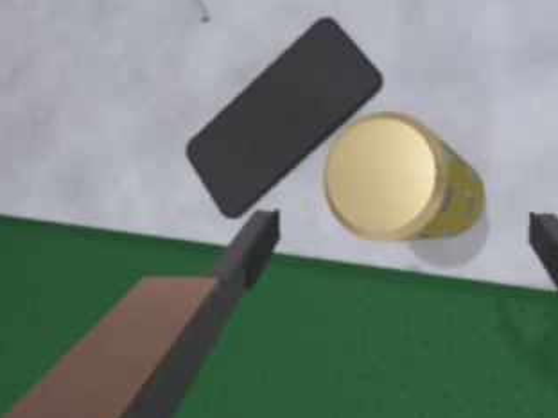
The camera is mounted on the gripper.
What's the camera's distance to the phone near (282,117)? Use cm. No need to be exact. 36 cm
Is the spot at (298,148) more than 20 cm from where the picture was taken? yes
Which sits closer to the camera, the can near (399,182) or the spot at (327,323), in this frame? the can near (399,182)
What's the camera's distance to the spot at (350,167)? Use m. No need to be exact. 0.20 m
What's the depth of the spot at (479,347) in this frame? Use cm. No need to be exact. 94 cm
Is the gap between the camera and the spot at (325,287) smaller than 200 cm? yes
